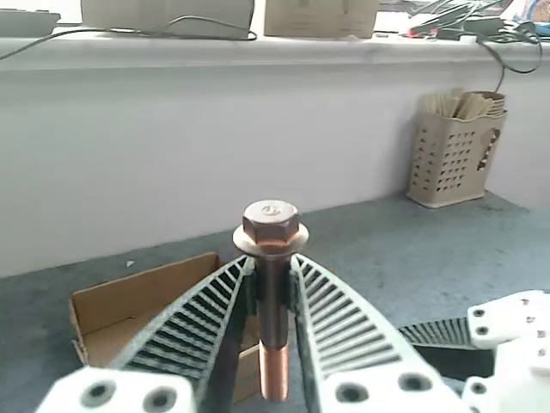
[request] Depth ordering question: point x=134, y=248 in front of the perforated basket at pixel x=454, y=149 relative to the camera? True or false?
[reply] true
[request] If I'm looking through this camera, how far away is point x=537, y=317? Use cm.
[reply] Its depth is about 15.4 cm.
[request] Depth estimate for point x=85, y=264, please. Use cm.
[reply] Roughly 49.9 cm from the viewpoint.
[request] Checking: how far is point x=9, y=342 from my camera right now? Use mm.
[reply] I'd estimate 382 mm.
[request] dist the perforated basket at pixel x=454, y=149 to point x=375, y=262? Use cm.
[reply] Around 25.4 cm, point to point.
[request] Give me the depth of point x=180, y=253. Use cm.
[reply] 52.9 cm or so.
